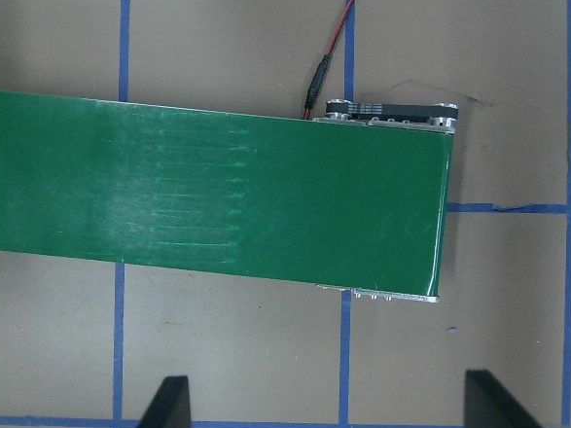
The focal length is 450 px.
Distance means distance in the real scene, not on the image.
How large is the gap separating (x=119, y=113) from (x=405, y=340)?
0.369 m

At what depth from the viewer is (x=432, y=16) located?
0.474m

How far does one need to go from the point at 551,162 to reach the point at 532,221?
6.5cm

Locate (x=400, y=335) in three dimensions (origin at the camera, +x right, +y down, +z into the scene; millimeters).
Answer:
(123, 130, 479)

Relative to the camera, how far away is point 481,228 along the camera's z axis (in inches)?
18.69

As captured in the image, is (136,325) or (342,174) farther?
(136,325)

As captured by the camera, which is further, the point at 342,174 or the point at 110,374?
the point at 110,374

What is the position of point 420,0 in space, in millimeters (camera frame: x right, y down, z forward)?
(144, -227, 474)

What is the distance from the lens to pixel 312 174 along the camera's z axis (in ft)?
1.369

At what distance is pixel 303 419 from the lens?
0.483 metres

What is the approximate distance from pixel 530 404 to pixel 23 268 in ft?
1.853

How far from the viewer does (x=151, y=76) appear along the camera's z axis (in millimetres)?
486

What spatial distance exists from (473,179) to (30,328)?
50.3cm

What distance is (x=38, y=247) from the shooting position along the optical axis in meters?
0.425

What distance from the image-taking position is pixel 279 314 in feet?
1.583

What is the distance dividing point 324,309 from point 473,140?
0.240m

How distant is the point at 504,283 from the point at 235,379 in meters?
0.305

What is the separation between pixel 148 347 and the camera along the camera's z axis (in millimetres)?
488

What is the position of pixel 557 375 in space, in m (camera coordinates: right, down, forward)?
(0.291, 0.173, 0.473)

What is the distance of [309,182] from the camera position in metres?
0.418

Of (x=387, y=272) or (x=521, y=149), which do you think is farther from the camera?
(x=521, y=149)
